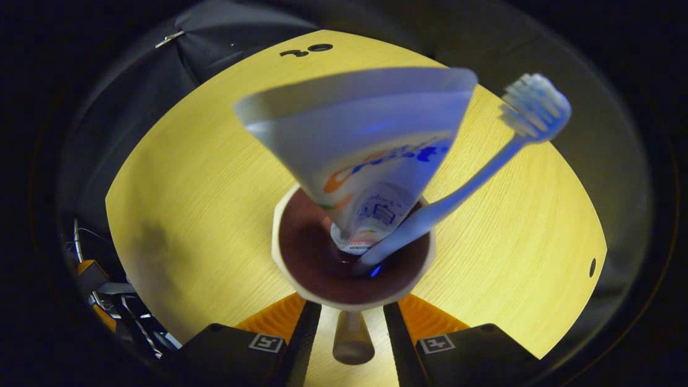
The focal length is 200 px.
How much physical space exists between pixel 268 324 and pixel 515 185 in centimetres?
30.9

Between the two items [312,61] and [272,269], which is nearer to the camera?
[272,269]

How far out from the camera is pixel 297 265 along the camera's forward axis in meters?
0.096

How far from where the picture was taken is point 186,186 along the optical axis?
218 millimetres

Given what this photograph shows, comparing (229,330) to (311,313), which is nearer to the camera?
(229,330)

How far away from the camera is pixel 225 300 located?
0.166 m

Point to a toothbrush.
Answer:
[470,182]

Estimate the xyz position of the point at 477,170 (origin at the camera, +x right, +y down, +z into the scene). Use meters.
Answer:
(0.163, -0.035, 0.204)

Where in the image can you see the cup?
[309,260]

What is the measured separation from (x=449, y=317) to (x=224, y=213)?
23.9cm

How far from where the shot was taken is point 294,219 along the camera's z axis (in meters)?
0.105

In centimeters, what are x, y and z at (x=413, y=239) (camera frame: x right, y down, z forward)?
(3.4, 2.5, 9.0)

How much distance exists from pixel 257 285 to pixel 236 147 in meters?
0.194

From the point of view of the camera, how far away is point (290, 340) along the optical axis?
0.219 ft

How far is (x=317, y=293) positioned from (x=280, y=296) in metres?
0.119

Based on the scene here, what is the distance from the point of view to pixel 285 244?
9.4cm

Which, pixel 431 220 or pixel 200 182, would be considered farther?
pixel 200 182

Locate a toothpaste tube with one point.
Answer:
(364, 143)

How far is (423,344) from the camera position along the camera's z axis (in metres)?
0.055

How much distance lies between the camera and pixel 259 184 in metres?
0.211
